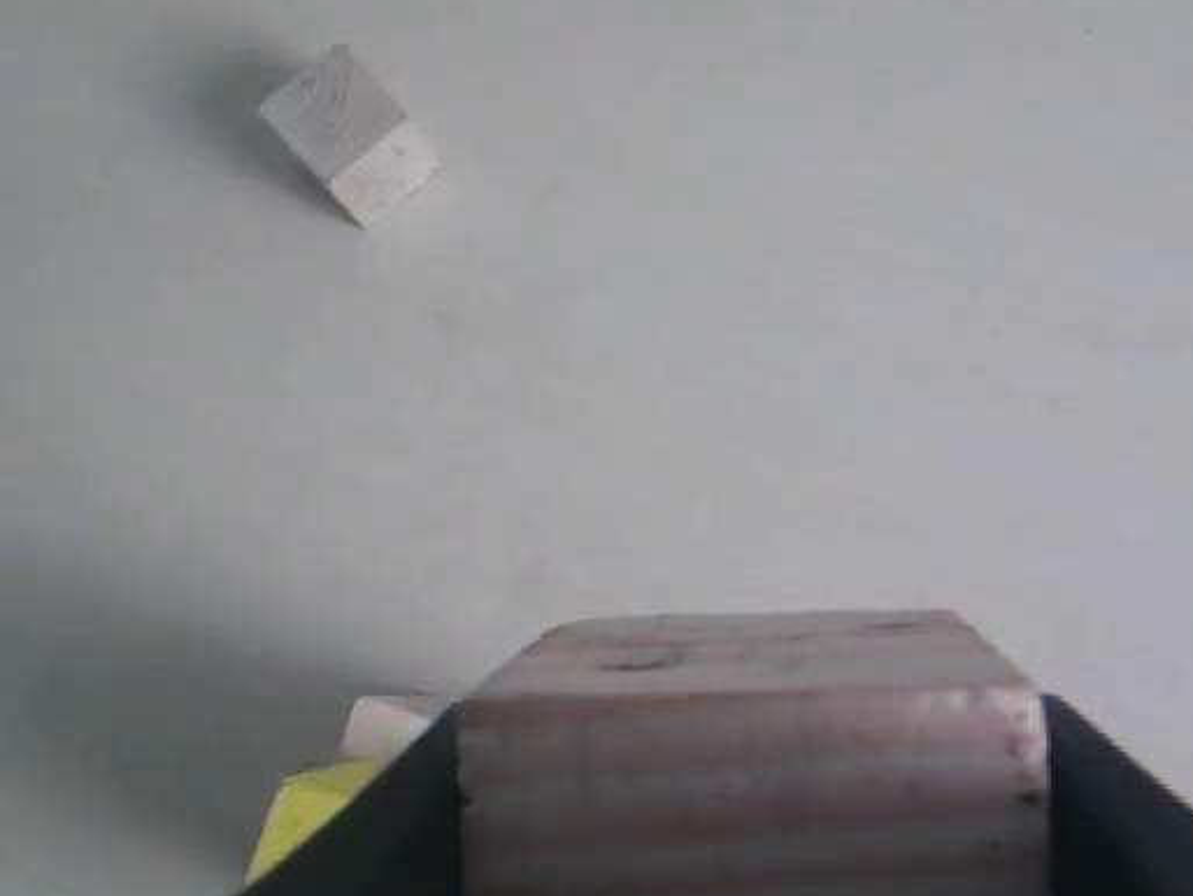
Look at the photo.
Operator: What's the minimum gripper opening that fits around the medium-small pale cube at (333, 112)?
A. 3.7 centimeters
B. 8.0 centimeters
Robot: A
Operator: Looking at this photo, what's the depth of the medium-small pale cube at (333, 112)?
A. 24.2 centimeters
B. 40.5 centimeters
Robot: B
